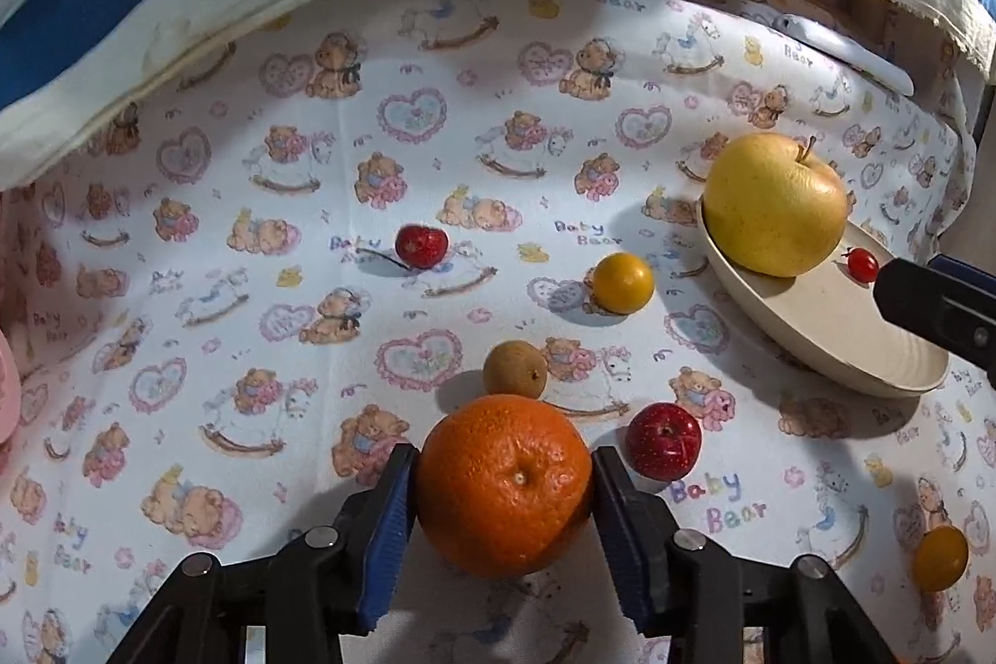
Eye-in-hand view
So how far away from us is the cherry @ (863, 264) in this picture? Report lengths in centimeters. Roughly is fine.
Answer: Somewhere near 22 centimeters.
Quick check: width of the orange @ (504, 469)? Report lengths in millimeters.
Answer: I'd put it at 44 millimeters.
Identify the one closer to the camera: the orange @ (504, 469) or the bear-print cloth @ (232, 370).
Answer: Looks like the orange.
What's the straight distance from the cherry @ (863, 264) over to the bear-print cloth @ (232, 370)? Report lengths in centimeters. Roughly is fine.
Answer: Somewhere around 39 centimeters.
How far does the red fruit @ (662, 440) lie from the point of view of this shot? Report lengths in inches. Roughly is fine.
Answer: Roughly 5 inches from the viewpoint.
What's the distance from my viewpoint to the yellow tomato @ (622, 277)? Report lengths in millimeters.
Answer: Its depth is about 186 millimeters.
